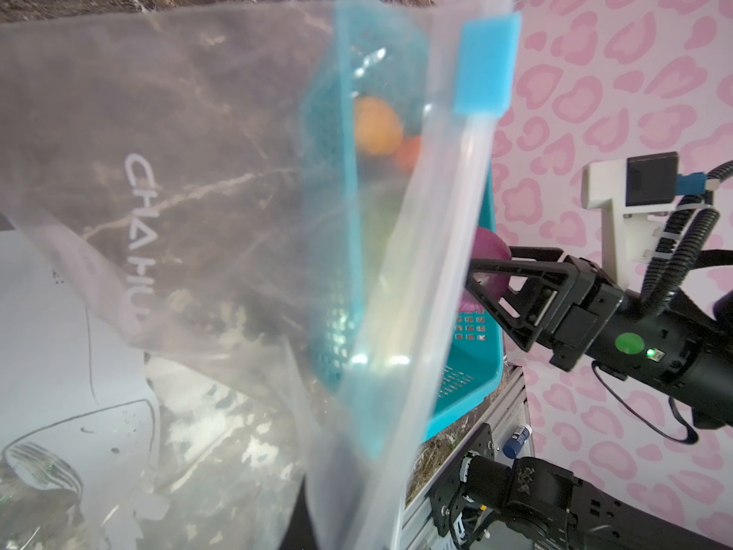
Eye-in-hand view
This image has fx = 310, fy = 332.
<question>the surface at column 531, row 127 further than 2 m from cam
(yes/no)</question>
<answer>No.</answer>
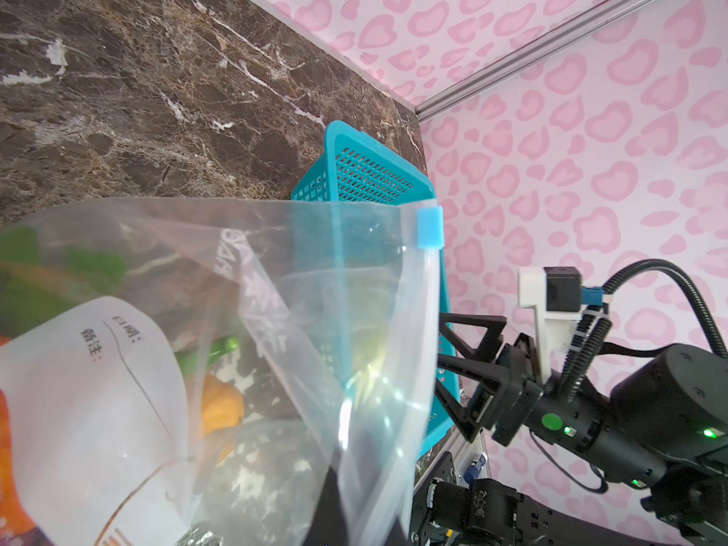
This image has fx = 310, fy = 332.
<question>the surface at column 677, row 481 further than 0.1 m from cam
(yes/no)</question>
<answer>Yes.</answer>
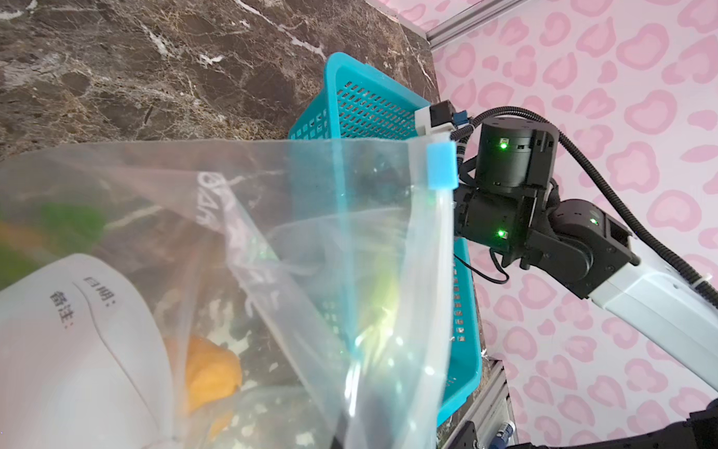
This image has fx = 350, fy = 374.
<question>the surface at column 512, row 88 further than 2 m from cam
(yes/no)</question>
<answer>No.</answer>
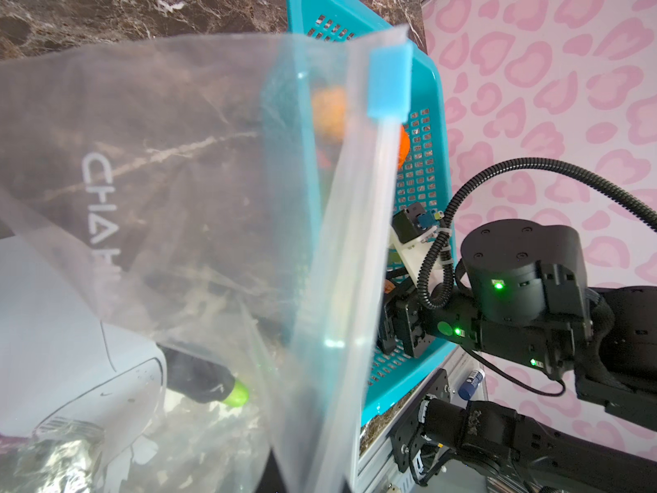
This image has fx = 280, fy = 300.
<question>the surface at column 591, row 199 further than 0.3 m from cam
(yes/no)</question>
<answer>Yes.</answer>
